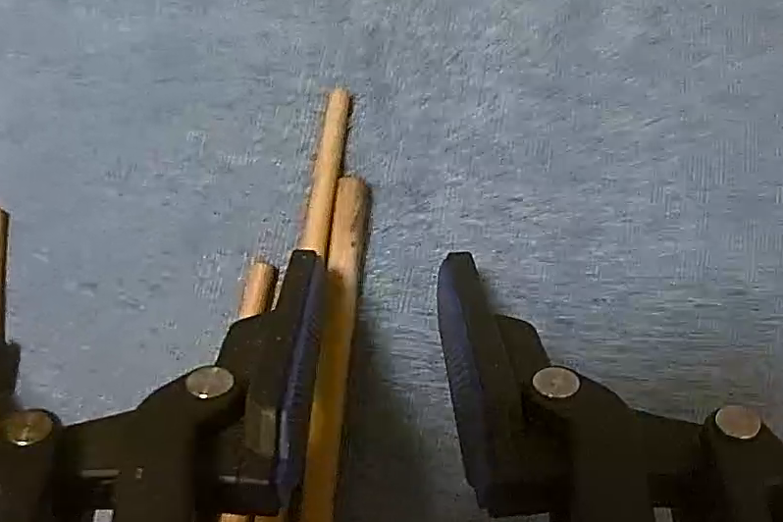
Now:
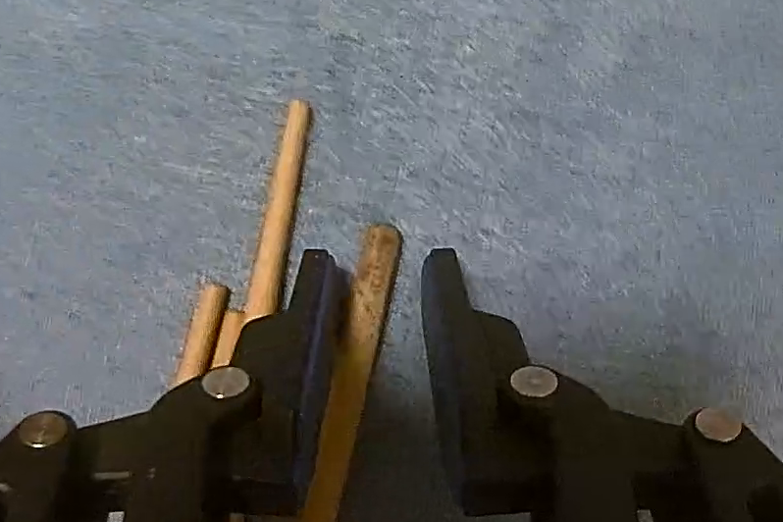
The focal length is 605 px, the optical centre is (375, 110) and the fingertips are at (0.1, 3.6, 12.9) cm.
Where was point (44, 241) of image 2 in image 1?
[102, 235]
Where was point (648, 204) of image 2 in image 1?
[674, 168]
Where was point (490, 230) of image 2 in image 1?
[520, 199]
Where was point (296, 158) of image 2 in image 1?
[338, 142]
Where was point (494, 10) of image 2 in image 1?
out of view
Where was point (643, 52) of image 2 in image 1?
[662, 24]
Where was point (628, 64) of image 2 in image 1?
[648, 36]
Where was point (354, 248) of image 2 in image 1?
[392, 224]
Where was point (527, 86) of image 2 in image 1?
[551, 63]
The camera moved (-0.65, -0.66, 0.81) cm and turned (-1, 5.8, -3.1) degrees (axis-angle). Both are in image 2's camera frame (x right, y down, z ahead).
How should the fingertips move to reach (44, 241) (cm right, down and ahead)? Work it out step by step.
In image 1: (102, 235)
Lens distortion: too large to triangulate
Depth: about 13.5 cm
Right of the camera: about -8.4 cm
Down from the camera: about 3.4 cm
From the fingertips = (right, down, depth) - fingertips = (-8.4, 3.4, 13.5) - (0.1, 3.6, 12.9) = (-8.5, -0.2, 0.6) cm
Would closing now pinch that exact spot? no
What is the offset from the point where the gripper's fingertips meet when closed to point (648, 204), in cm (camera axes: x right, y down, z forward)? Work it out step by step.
In image 1: (674, 168)
Lens distortion: too large to triangulate
Depth: about 12.4 cm
Right of the camera: about 6.1 cm
Down from the camera: about 2.1 cm
From the fingertips = (right, down, depth) - fingertips = (6.1, 2.1, 12.4) - (0.1, 3.6, 12.9) = (6.0, -1.5, -0.5) cm
Would closing now pinch that exact spot? no
